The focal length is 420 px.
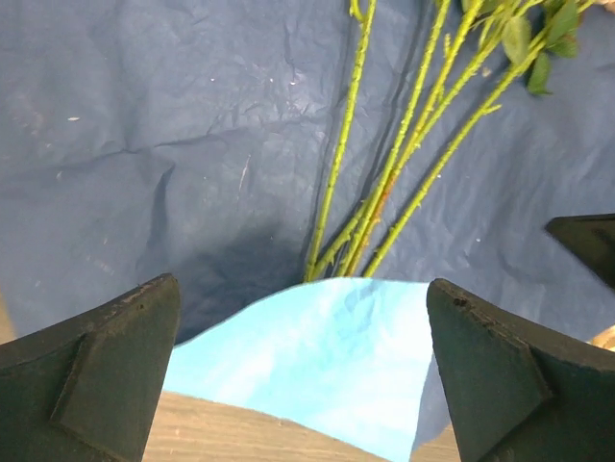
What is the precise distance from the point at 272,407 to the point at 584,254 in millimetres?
234

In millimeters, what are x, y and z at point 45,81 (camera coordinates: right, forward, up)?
(-119, 187, 68)

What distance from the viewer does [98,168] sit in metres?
0.201

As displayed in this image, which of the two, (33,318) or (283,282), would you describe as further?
(283,282)

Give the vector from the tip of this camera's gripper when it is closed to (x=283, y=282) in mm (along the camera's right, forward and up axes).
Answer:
(-12, 108, -13)

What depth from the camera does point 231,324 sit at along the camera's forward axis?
20.8 centimetres

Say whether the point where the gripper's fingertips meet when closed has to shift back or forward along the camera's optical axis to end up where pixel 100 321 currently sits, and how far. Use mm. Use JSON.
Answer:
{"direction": "back", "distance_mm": 53}

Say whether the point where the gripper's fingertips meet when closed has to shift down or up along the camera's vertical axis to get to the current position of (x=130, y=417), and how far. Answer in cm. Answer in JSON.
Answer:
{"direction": "down", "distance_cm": 3.0}

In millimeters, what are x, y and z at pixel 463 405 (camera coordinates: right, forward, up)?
(42, 112, -47)

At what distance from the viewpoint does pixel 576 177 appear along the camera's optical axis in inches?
15.68

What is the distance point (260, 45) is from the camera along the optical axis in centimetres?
23.3

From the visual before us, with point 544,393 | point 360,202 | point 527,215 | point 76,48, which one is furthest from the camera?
point 527,215

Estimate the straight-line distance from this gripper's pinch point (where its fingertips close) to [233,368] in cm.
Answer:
9.5

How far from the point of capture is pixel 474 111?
1.050ft

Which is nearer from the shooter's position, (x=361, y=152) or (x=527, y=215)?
(x=361, y=152)

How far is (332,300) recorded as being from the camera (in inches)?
8.20

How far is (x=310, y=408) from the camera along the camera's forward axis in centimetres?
25.3

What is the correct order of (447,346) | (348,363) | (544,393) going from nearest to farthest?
(544,393) → (447,346) → (348,363)

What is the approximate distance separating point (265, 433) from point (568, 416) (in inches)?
9.07

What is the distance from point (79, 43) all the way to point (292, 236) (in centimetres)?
14.7

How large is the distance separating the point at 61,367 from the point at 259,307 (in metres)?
0.125

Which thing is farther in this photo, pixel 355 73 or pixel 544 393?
pixel 355 73

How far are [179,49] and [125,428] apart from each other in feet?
0.593

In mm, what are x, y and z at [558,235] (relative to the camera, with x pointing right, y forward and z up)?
(184, 302, -3)

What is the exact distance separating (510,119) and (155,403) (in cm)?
33.7

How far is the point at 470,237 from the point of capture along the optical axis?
1.099 feet

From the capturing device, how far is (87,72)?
0.637ft
